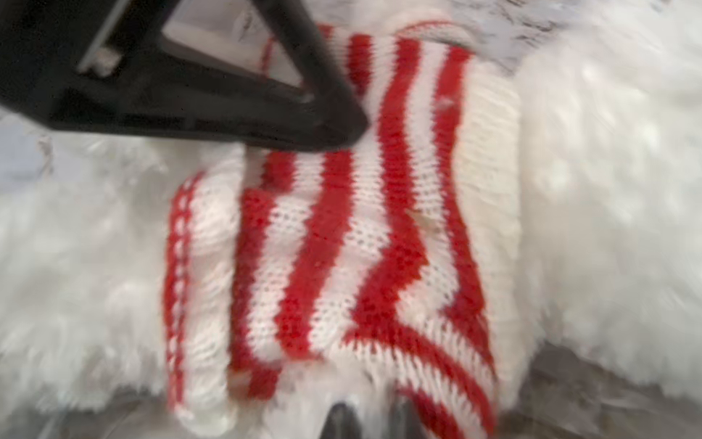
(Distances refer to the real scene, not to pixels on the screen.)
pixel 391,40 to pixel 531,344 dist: 9.8 centimeters
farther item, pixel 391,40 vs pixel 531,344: Pixel 391,40
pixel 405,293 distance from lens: 11.3 centimeters
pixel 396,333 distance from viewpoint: 10.8 centimeters
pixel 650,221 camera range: 11.6 centimeters
